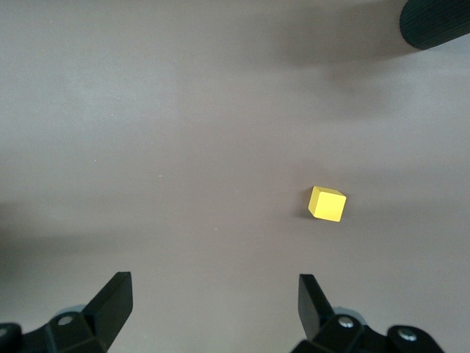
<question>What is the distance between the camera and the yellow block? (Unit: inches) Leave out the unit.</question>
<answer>20.1</answer>
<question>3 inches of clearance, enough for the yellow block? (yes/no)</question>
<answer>Yes</answer>
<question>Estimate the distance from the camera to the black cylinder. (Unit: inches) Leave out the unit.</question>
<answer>16.4</answer>
